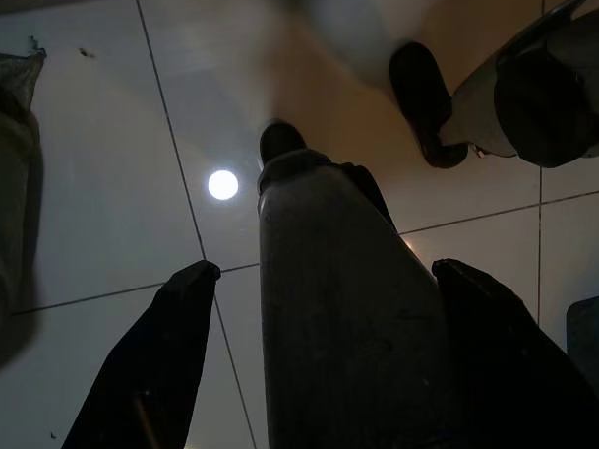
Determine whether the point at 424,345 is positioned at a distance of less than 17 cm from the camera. Yes
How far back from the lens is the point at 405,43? It's about 58.0 cm away.
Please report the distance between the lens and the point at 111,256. It's roughly 62.8 cm from the lens.
